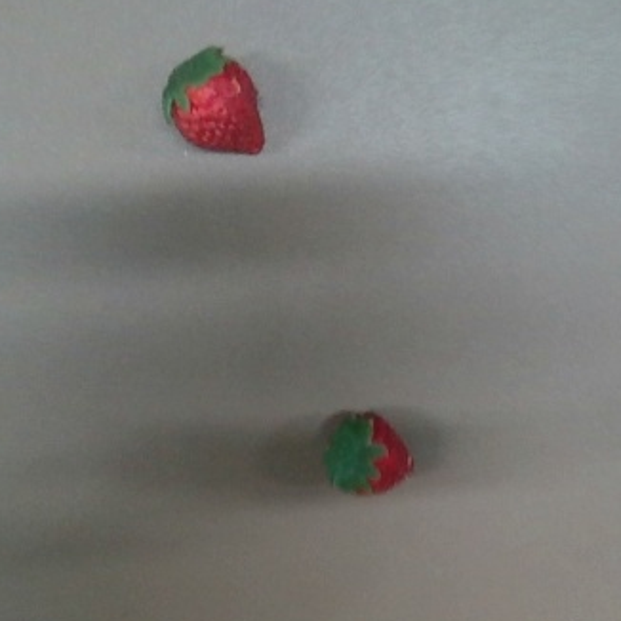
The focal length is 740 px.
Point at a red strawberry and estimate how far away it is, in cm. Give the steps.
Pixel: (210, 107)
Endpoints: (214, 48), (214, 149)
Size in the image = 149 - 48 = 101 px
Real size ~ 3.2 cm
Distance = focal length * real size / size in the image = 740 * 3.2 / 101 = 23.4 cm
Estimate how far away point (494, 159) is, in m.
0.268
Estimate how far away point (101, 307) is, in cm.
28.4
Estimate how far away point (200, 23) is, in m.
0.256
